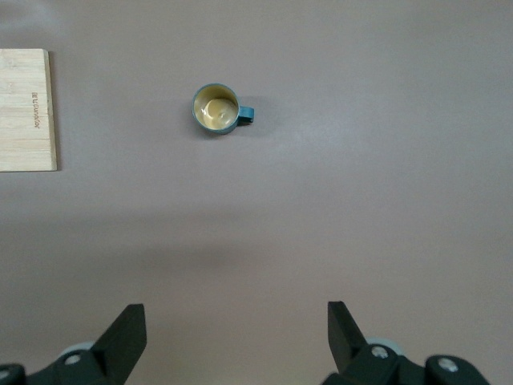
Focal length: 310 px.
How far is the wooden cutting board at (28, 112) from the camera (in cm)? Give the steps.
Physical span ≈ 23.8 cm
Endpoints: (28, 49), (28, 170)
Span in pixels = 170 - 49 = 121 px
Depth = focal length × physical span / span in pixels = 310 × 23.8 / 121 = 61.0 cm
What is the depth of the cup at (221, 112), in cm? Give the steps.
Physical span ≈ 9.4 cm
Endpoints: (197, 91), (236, 125)
Span in pixels = √((236 - 197)² + (125 - 91)²) = 52 px
Depth = focal length × physical span / span in pixels = 310 × 9.4 / 52 = 56.0 cm
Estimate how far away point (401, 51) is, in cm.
61.6
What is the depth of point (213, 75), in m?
0.624
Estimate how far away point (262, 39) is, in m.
0.617
